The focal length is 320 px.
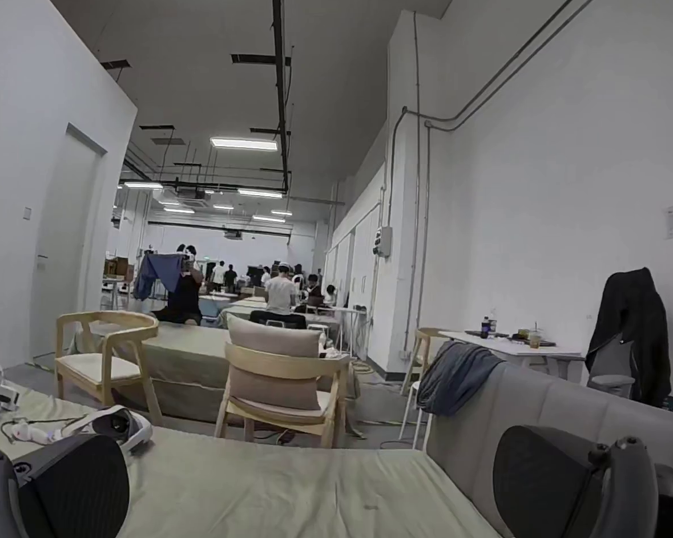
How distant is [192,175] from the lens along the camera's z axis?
8.330 meters

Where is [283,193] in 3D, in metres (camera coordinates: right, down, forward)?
(-1.301, -1.890, 7.844)

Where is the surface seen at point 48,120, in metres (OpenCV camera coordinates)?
(-2.470, -1.325, 1.865)

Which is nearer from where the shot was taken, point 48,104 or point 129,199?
point 48,104

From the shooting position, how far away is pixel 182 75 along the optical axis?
569.7 centimetres

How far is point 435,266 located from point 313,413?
279.8cm

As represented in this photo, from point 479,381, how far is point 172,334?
2.339 metres

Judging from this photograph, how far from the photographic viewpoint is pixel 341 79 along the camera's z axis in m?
6.057

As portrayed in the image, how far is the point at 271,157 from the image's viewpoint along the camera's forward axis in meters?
8.375

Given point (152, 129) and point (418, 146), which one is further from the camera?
point (152, 129)

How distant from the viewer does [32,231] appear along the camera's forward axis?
1954 millimetres

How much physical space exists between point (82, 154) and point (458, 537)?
4.007 metres

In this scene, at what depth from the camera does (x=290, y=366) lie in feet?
4.014

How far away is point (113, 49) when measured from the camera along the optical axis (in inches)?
175.41

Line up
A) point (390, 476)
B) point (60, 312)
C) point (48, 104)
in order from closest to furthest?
point (390, 476) → point (48, 104) → point (60, 312)

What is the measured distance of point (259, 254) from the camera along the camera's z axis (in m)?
7.692

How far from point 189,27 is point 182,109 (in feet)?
10.346

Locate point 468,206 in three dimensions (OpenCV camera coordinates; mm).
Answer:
(1500, -708, 3468)

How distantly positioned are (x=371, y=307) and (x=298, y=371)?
11.536ft

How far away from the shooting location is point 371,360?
14.167 ft

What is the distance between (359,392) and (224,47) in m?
6.194

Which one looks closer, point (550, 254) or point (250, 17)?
point (550, 254)

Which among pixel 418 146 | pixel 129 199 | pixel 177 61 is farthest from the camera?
pixel 129 199
